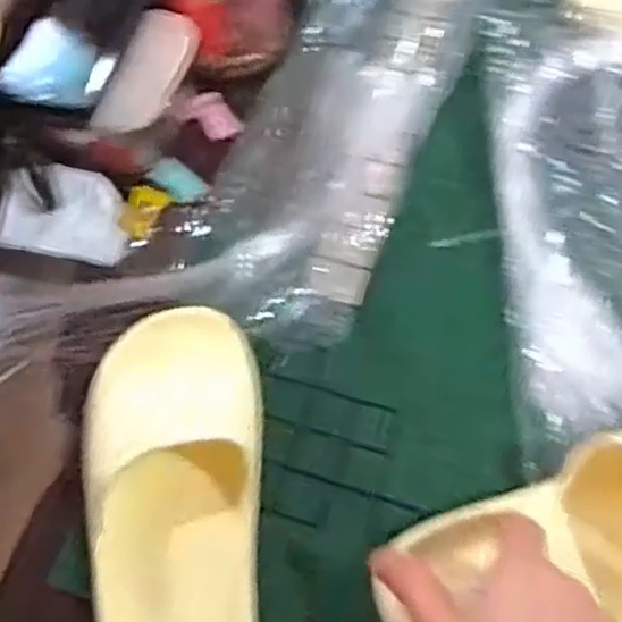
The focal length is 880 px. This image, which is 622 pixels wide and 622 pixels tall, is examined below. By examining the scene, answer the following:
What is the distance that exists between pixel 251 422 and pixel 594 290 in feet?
0.774

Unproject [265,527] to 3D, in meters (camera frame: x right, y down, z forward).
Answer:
(-0.029, 0.128, 0.524)

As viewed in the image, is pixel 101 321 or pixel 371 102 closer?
pixel 101 321

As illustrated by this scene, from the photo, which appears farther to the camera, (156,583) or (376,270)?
(376,270)

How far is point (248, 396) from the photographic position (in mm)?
545

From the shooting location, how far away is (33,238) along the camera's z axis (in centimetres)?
61.0

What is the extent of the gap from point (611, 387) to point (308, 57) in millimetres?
315

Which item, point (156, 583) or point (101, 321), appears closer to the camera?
point (156, 583)

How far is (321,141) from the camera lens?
2.086 feet

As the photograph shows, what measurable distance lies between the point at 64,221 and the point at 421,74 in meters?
0.285

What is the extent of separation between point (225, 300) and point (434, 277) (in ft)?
0.466

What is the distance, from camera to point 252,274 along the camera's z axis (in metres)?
0.598

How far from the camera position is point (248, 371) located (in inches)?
21.71

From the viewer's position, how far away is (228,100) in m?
0.673

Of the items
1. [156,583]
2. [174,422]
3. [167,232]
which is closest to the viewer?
[156,583]

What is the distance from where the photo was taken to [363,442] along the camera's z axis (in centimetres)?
55.5

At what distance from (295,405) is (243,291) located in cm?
8.8

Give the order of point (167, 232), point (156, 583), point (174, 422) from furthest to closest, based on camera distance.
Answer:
point (167, 232)
point (174, 422)
point (156, 583)

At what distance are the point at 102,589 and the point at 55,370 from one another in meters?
0.153

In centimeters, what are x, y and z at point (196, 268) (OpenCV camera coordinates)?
(-7.9, -2.9, 59.8)

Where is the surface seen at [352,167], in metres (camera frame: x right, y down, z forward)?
(0.027, -0.101, 0.625)

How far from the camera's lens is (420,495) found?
1.762 feet

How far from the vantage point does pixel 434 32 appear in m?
0.667
